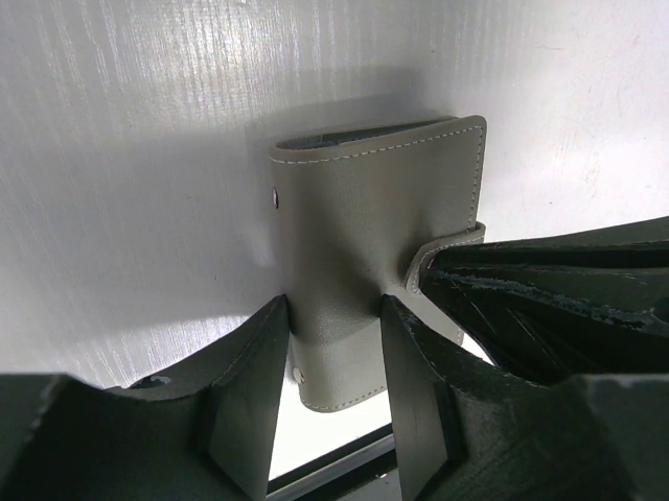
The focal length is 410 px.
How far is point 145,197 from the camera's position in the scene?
0.113 m

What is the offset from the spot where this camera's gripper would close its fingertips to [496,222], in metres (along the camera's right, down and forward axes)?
(0.077, -0.035, 0.030)

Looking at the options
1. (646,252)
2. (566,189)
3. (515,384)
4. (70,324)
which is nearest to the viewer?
(515,384)

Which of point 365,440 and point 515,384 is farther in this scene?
point 365,440

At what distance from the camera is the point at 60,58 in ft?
0.301

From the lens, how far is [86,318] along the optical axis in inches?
4.80

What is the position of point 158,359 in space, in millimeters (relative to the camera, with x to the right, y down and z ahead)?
(-57, 33, 139)

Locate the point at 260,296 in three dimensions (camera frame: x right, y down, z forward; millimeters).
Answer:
(-24, 12, 145)

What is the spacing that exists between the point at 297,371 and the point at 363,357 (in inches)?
1.06

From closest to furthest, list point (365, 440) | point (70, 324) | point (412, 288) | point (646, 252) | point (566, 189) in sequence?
point (646, 252) < point (70, 324) < point (412, 288) < point (566, 189) < point (365, 440)

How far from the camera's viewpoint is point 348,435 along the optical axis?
0.207m

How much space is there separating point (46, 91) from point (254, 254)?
7.0 centimetres

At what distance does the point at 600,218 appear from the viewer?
213 mm

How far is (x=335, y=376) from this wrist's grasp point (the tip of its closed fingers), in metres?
0.030

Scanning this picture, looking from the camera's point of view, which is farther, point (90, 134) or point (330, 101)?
point (330, 101)

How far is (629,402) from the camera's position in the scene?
0.099 feet

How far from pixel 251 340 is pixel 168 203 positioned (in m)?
0.049

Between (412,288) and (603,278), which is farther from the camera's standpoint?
(412,288)

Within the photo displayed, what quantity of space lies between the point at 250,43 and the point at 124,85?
34mm

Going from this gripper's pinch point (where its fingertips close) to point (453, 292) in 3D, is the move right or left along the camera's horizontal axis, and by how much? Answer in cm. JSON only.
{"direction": "right", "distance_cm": 4.3}

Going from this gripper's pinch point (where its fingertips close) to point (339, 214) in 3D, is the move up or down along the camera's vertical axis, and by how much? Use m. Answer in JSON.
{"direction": "up", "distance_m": 0.032}

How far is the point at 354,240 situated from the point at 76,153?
0.266ft

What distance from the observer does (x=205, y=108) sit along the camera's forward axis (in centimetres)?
10.9

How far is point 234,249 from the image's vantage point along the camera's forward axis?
13.2 cm

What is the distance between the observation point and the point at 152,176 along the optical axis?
112mm

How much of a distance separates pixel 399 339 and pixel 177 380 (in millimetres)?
58

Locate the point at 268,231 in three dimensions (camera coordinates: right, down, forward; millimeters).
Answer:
(-20, -11, 134)
